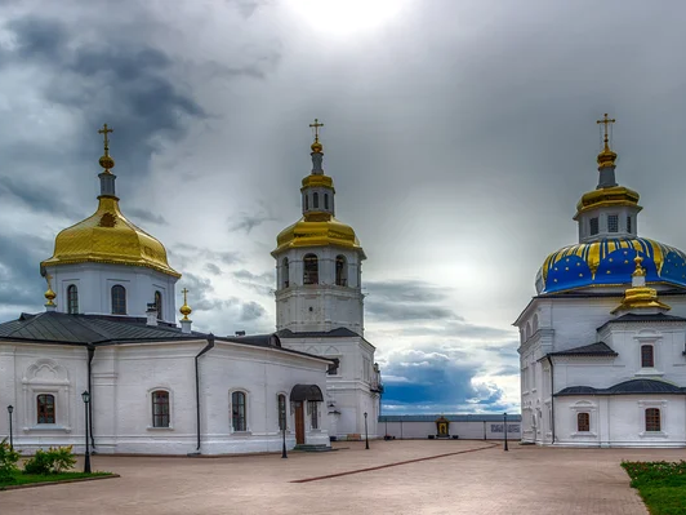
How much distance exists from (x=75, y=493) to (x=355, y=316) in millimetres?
35023

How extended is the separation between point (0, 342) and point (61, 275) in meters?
9.62

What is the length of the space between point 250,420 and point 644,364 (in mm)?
20617

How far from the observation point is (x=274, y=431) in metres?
30.9

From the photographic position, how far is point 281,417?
3194cm

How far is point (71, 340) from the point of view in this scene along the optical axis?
29.7m

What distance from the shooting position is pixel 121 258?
36780mm

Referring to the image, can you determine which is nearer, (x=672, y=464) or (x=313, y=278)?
(x=672, y=464)

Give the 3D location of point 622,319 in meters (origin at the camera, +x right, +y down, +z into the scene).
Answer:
(14.44, 3.20, 37.05)

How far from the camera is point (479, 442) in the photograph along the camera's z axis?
47.0 meters

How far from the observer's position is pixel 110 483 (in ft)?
54.5

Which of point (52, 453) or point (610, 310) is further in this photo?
point (610, 310)

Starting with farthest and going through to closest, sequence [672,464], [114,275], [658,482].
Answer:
[114,275] → [672,464] → [658,482]

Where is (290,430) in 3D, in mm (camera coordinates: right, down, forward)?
(-2374, 7855, 32638)

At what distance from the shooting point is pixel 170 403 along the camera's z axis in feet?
92.9

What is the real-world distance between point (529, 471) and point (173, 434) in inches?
563

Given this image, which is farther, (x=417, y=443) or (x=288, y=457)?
(x=417, y=443)

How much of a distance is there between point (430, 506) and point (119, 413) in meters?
19.5

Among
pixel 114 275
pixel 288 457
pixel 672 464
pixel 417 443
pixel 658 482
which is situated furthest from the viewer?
pixel 417 443

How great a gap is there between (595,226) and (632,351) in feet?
45.7

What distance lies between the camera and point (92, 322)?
110 ft

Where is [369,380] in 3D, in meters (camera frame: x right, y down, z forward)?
(1.93, 8.96, 52.49)

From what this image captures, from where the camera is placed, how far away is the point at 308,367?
115ft
